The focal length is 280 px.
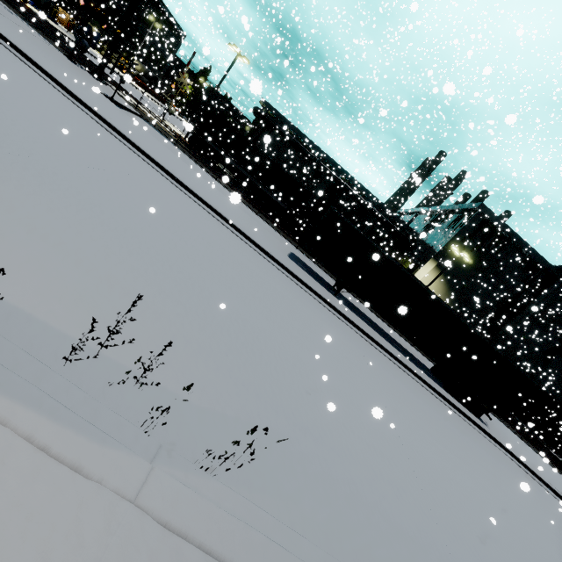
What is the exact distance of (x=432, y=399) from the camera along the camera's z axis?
13.7 meters

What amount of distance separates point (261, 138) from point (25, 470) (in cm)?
4671

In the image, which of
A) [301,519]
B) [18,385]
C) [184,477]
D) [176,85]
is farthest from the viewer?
[176,85]

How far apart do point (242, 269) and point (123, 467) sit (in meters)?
7.60

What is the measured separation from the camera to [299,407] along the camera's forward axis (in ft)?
17.8

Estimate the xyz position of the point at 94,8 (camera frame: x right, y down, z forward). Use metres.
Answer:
(-12.06, -17.62, 18.16)

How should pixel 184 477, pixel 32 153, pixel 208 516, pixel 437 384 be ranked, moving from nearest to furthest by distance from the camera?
1. pixel 208 516
2. pixel 184 477
3. pixel 32 153
4. pixel 437 384

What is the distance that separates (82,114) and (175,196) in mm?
5220

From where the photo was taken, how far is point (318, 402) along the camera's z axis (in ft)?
19.8

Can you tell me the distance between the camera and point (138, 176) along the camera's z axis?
1002cm

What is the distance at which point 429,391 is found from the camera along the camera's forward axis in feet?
47.4

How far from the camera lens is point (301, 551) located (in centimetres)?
308

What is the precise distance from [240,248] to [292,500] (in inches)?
364

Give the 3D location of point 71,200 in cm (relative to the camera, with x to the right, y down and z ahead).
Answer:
(-427, -164, 572)

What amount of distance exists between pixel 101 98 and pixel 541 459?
1557 inches

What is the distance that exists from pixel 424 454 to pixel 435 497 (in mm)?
1551

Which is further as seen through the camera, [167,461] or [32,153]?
[32,153]

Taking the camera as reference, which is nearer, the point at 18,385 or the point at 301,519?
the point at 18,385

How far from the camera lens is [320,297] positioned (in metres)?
13.9

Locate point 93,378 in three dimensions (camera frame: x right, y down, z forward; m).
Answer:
(-2.08, 1.08, 3.12)

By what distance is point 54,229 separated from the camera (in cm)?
468

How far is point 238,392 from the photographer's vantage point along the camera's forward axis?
4.54 m

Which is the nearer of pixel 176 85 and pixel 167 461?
pixel 167 461
